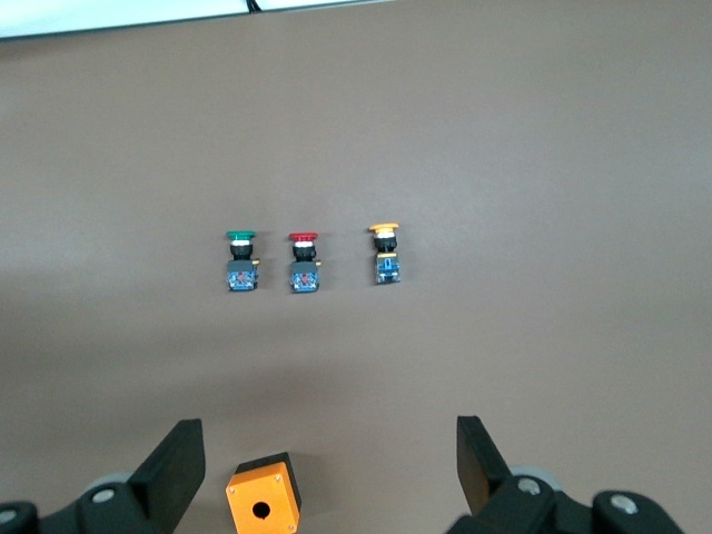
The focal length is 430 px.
Check whether the green-capped button at column 241, row 261 sits less than 210 millimeters away from the jaw tips. nope
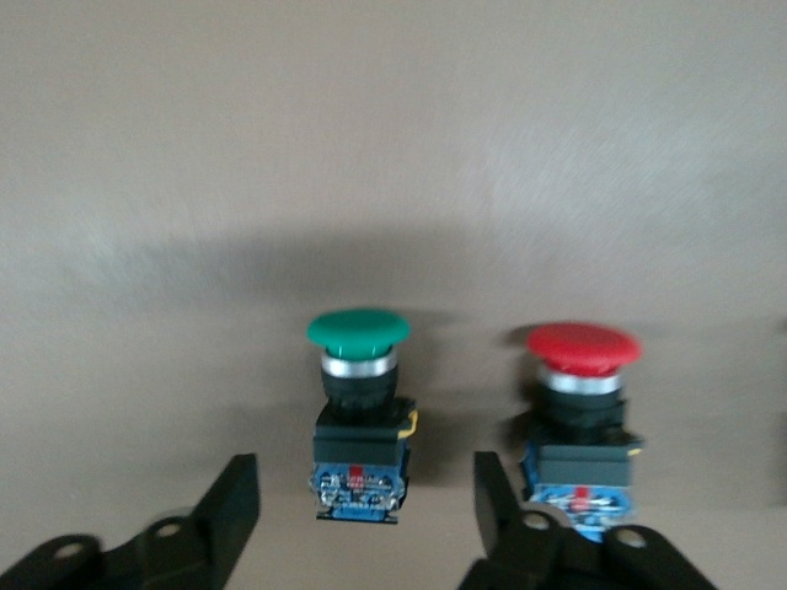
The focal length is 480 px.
Check whether the red-capped button at column 582, row 413 sits less than 200 millimeters away from the jaw tips. yep
